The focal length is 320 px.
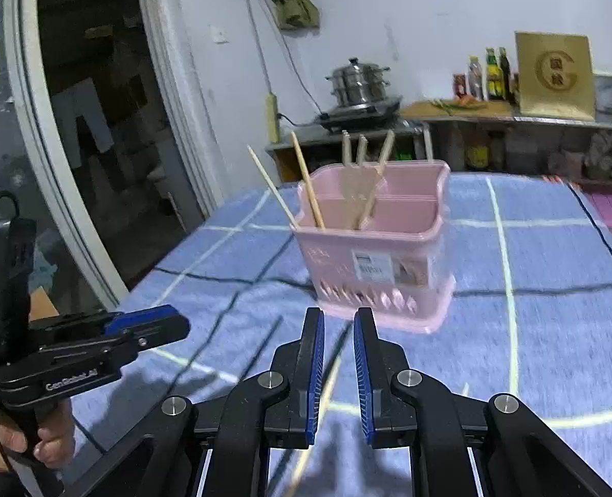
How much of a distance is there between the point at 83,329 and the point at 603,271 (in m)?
0.520

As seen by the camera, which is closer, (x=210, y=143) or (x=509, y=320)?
(x=509, y=320)

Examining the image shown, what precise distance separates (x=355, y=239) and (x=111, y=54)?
10.831ft

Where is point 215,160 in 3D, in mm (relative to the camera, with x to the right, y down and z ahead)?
(-391, -372, 1275)

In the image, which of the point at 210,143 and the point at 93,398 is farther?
the point at 210,143

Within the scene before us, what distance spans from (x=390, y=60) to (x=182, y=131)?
3.524 feet

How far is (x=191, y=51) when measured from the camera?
1040mm

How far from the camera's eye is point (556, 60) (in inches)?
25.36

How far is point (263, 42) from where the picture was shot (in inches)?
51.73

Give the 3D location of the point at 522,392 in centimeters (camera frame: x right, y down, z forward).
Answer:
(17.1, 12.0, 19.0)

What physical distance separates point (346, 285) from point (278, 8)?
1706mm

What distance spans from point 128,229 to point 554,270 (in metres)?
3.774

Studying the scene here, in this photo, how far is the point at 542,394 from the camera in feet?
0.590

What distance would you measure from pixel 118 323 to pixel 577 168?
5.315 feet

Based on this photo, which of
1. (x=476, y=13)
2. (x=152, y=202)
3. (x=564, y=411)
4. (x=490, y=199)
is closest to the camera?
(x=564, y=411)

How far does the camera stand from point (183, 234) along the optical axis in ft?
8.414

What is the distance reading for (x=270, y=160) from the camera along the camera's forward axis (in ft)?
4.876

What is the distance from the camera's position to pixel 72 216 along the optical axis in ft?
2.796

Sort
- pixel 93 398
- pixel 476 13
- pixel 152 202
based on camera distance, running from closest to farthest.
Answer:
1. pixel 93 398
2. pixel 476 13
3. pixel 152 202

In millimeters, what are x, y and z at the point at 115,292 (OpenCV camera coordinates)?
(-707, 166, 1006)

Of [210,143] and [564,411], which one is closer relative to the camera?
[564,411]

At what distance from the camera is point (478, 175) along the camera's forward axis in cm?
51.9

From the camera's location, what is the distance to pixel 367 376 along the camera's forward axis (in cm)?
8.3
